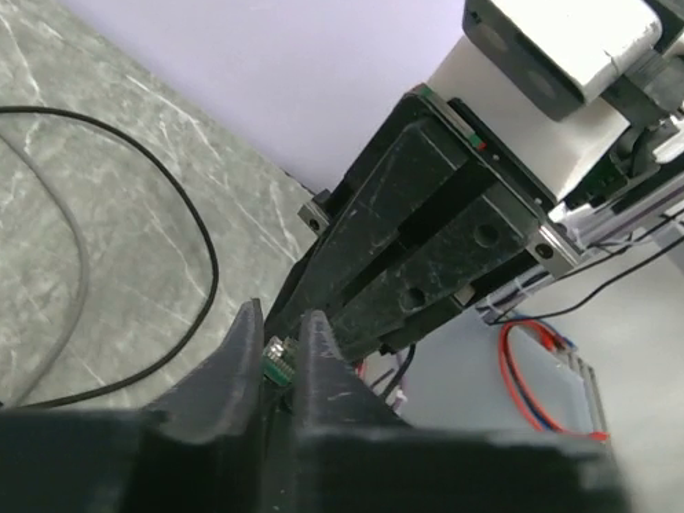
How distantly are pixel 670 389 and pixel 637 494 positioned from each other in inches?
13.63

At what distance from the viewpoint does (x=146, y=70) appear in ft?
2.227

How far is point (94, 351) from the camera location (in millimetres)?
422

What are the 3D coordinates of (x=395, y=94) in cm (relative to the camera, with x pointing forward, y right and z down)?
(70.1, 6.8, -21.0)

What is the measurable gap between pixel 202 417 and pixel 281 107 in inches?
27.69

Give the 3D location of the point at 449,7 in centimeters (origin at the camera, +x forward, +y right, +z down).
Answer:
(62.6, 12.3, -28.8)

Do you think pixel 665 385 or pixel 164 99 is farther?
pixel 665 385

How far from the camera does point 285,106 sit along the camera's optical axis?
2.413 feet

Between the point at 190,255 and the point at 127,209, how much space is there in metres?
0.077

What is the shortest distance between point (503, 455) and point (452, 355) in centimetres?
72.6

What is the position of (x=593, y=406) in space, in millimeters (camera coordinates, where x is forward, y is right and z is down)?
(922, 421, 252)

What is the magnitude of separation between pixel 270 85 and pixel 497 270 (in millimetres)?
589

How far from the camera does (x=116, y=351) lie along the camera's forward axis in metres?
0.435

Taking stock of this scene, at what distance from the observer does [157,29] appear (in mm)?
695

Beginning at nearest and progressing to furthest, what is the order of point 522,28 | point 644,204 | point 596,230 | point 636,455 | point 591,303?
point 522,28
point 644,204
point 596,230
point 591,303
point 636,455

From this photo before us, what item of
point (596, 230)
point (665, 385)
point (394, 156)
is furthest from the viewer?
point (665, 385)

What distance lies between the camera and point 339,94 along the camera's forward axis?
0.713m

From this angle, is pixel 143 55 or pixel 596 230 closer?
pixel 143 55

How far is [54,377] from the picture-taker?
390 mm

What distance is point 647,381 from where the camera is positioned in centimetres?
103.3

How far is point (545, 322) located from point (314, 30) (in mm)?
642

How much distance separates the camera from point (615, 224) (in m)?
0.731

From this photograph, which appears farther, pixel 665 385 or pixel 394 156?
pixel 665 385
